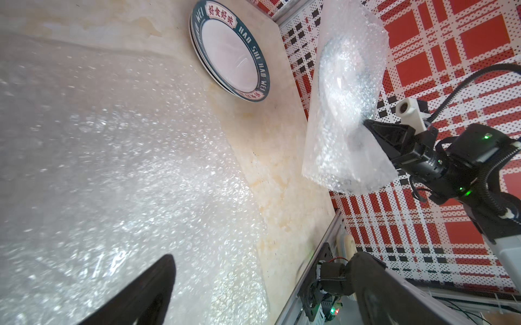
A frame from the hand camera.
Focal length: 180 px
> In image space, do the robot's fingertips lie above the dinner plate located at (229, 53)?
no
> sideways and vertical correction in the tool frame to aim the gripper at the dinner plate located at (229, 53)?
7.3 centimeters to the left, then 10.4 centimeters up
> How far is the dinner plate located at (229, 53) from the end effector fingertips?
roughly 42.1 centimeters
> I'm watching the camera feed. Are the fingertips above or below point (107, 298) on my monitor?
above
